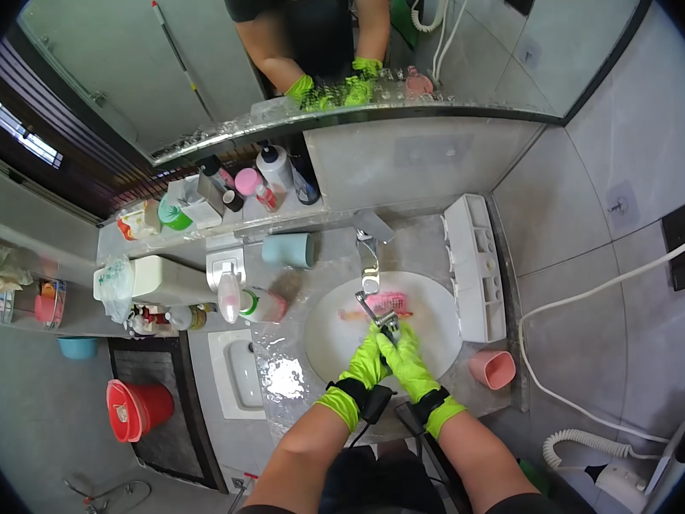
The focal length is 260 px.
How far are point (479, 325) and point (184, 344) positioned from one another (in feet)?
4.976

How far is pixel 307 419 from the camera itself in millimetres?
352

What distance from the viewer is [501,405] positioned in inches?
19.51

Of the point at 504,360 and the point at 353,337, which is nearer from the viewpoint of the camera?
the point at 504,360

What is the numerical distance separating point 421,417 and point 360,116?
18.45 inches

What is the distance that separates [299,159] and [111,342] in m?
2.048

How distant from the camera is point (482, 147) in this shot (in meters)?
0.386

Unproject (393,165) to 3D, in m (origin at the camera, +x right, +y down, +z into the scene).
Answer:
(0.086, -0.154, 0.420)

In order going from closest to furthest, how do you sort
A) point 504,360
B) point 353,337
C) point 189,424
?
point 504,360, point 353,337, point 189,424

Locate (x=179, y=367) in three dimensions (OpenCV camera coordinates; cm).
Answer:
(-98.4, 67.0, 126.5)

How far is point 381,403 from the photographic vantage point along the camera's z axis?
0.393 meters

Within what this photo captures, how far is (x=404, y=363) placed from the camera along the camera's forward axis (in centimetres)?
45.0

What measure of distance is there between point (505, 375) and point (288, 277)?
0.539m

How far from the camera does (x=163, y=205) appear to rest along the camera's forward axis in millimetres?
540

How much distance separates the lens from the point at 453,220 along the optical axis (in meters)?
0.554

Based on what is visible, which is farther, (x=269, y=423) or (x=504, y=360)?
(x=269, y=423)

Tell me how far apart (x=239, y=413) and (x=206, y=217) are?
1.241 metres

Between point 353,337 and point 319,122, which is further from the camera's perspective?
point 353,337

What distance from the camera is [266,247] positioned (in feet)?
1.853

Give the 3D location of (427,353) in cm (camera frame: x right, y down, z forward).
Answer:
(21.9, 24.8, 62.1)

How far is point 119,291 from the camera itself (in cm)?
57.0

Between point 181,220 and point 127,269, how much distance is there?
0.259 meters

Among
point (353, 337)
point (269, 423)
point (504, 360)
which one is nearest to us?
point (504, 360)
